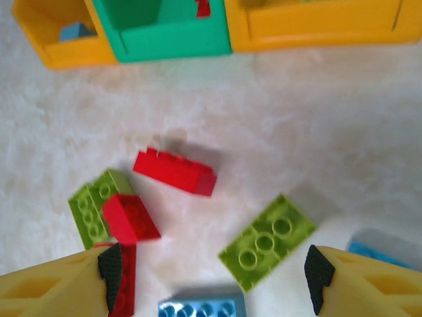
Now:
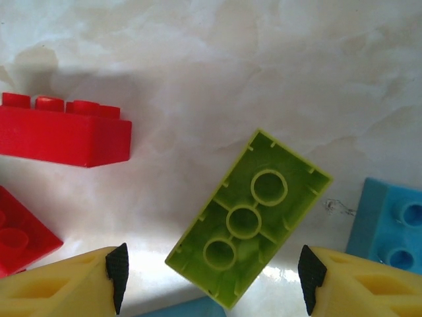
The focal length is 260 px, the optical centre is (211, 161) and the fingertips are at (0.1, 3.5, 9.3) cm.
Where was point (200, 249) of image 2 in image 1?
[237, 254]
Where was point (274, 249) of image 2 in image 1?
[278, 263]
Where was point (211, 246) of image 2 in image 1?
[244, 254]
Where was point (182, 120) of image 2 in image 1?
[244, 181]
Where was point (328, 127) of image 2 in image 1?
[329, 202]
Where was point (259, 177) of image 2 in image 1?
[277, 221]
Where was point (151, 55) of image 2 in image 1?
[236, 144]
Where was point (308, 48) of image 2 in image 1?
[323, 155]
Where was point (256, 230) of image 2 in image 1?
[270, 250]
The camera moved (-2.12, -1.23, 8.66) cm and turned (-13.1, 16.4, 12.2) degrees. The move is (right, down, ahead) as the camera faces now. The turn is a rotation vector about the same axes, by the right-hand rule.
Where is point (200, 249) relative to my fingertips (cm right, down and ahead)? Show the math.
In image 1: (237, 254)
Lens distortion: small
Corrected for the turn = (237, 254) rotated by (13.1, -16.4, -12.2) degrees = (175, 192)
Parallax in y = 192 − 249 = -57 px
Pixels from centre = 192 − 161 = 31 px
Depth = (focal length × move down − pixels from centre × move ahead) ÷ parallax = (260 × (-1.23) − 31 × 8.66) ÷ (-57) = (-319.8 − 268.46) ÷ (-57) = -588.26 ÷ (-57) = 10.3 cm
Right of the camera = (x − centre x) × depth ÷ focal length = (200 − 211) × 10.3 ÷ 260 = -0.4 cm
Down from the camera = (y − centre y) × depth ÷ focal length = (249 − 161) × 10.3 ÷ 260 = 3.5 cm
Offset = (right, down, depth) − fingertips = (-0.4, 3.5, 10.3) − (0.1, 3.5, 9.3) = (-0.5, 0.0, 1.0) cm
Between the fingers? maybe
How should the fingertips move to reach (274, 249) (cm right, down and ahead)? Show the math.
In image 1: (278, 263)
Lens distortion: small
Corrected for the turn = (278, 263) rotated by (13.1, -16.4, -12.2) degrees = (213, 189)
Parallax in x = 213 − 274 = -61 px
Pixels from centre = 213 − 211 = 2 px
Depth = (focal length × move right − pixels from centre × move ahead) ÷ parallax = (260 × (-2.12) − 2 × 8.66) ÷ (-61) = (-551.2 − 17.32) ÷ (-61) = -568.52 ÷ (-61) = 9.3 cm
Right of the camera = (x − centre x) × depth ÷ focal length = (274 − 211) × 9.3 ÷ 260 = 2.3 cm
Down from the camera = (y − centre y) × depth ÷ focal length = (249 − 161) × 9.3 ÷ 260 = 3.1 cm
Offset = (right, down, depth) − fingertips = (2.3, 3.1, 9.3) − (0.1, 3.5, 9.3) = (2.2, -0.4, 0.0) cm
Between the fingers? maybe
